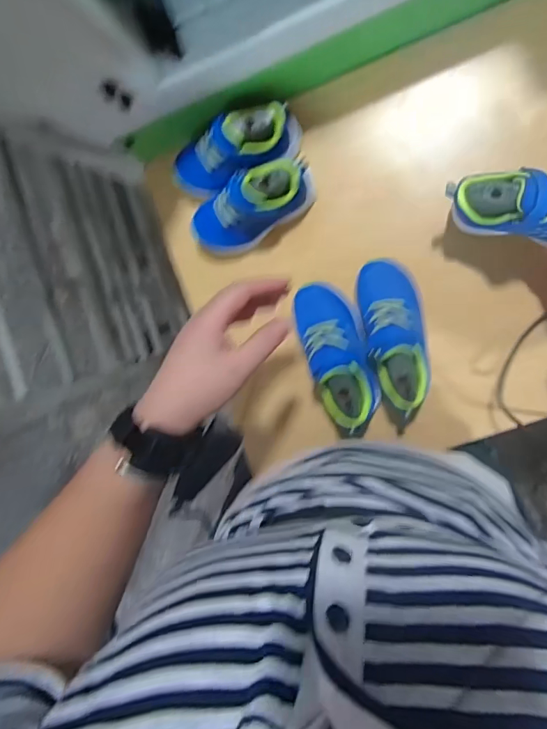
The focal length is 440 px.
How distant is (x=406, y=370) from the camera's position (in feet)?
1.495

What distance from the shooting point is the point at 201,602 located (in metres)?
0.244

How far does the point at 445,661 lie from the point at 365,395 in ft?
1.004

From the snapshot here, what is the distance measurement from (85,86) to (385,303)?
1.167 feet

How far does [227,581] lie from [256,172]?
0.379 metres

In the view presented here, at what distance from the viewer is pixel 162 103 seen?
0.439 metres

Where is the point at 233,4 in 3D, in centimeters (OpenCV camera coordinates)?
(-3.9, -35.8, 40.1)

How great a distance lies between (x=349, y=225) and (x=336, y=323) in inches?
5.02

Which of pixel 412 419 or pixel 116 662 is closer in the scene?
pixel 116 662

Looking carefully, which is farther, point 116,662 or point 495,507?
point 495,507

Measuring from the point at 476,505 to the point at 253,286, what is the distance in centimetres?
27.5

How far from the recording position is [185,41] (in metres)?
0.404

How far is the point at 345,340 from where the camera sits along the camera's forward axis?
0.479m

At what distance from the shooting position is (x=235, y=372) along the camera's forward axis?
1.196 feet

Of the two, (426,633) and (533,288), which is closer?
(426,633)

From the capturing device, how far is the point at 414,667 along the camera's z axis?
0.665 ft

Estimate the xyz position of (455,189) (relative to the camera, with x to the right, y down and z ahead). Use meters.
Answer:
(0.186, -0.180, 0.407)

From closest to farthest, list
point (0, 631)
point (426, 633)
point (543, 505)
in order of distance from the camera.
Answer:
point (426, 633)
point (0, 631)
point (543, 505)

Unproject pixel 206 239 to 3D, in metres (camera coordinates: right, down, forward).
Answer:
(-0.076, -0.155, 0.528)

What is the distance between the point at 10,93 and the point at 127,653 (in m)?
0.411

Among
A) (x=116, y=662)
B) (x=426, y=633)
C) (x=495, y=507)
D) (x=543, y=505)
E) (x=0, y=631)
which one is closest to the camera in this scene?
(x=426, y=633)

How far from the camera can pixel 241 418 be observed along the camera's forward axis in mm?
593

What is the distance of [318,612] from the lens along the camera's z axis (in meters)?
0.219
